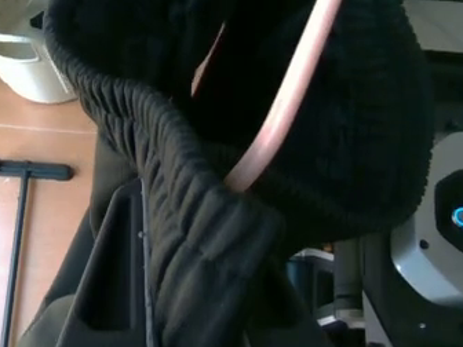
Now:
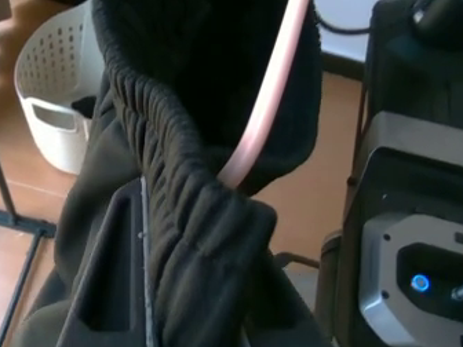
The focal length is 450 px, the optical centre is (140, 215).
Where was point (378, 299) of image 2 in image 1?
[415, 251]
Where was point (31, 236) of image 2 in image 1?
[18, 179]
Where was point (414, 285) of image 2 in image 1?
[455, 221]
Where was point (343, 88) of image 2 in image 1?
out of view
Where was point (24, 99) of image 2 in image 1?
out of view
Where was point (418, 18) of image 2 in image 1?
out of view
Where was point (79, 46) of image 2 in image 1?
out of view
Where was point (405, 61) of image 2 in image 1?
out of view
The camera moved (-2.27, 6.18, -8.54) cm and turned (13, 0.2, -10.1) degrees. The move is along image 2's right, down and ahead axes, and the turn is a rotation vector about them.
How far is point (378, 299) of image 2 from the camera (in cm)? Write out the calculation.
Same point in image 1: (415, 251)
Lens distortion: small
With the camera's turn undone = (415, 251) rotated by (-13, -0.2, 10.1) degrees = (408, 408)
Parallax in y = 408 − 299 = 109 px
Pixels from centre = 408 − 215 = 193 px
Depth = (focal length × move down − pixels from centre × move ahead) ÷ parallax = (450 × 6.18 − 193 × (-8.54)) ÷ 109 = (2781 − (-1648.22)) ÷ 109 = 4429.22 ÷ 109 = 40.6 cm
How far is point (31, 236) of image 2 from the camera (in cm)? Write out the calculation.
Same point in image 1: (18, 179)
Lens distortion: small
With the camera's turn undone = (18, 179) rotated by (-13, -0.2, 10.1) degrees = (15, 260)
Parallax in y = 260 − 236 = 24 px
Pixels from centre = 260 − 215 = 45 px
Depth = (focal length × move down − pixels from centre × move ahead) ÷ parallax = (450 × 6.18 − 45 × (-8.54)) ÷ 24 = (2781 − (-384.3)) ÷ 24 = 3165.3 ÷ 24 = 131.9 cm
